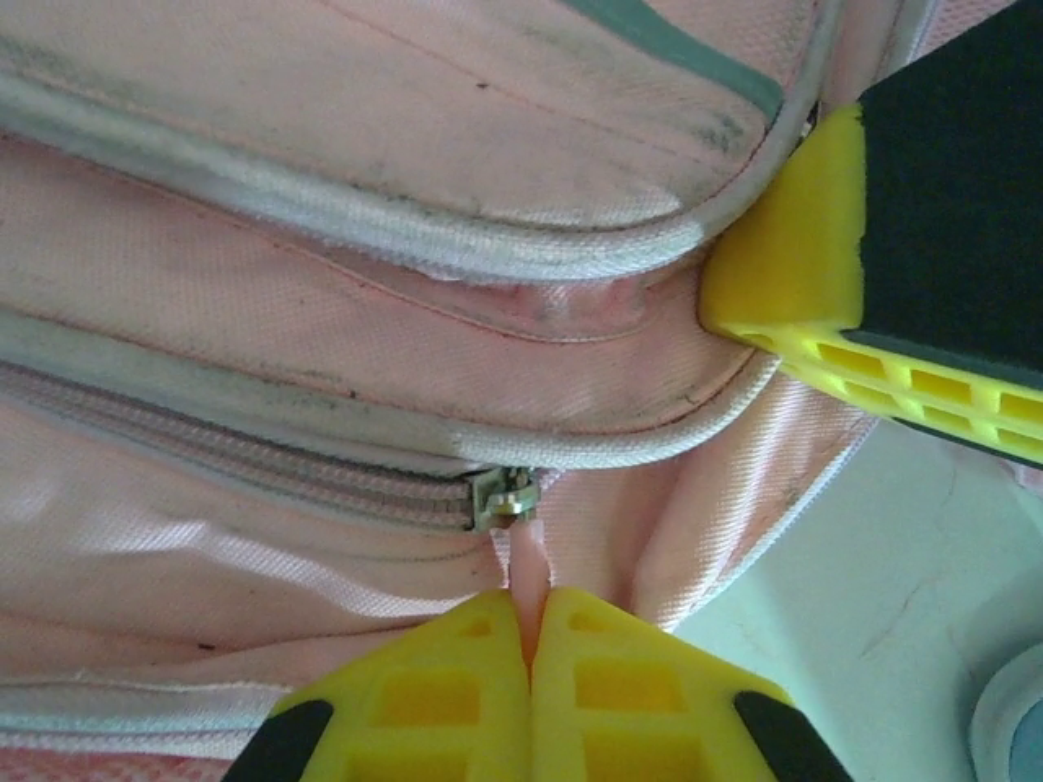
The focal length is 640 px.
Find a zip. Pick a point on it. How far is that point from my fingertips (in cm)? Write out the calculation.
Where the fingertips would meet: at (533, 628), depth ≈ 9.4 cm
Zip: at (494, 497), depth ≈ 9.3 cm
Ahead = object depth - fingertip depth = 9.3 - 9.4 = -0.1 cm
Right of the fingertips ≈ -0.6 cm
Down from the fingertips ≈ -1.9 cm
Total distance = sqrt(ahead^2 + right^2 + down^2) = sqrt((-0.1)^2 + (-0.6)^2 + (-1.9)^2) = 2.0 cm
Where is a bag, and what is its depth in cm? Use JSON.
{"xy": [349, 264], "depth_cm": 9.0}
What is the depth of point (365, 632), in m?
0.107
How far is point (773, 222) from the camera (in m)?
0.093
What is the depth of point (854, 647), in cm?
20.8
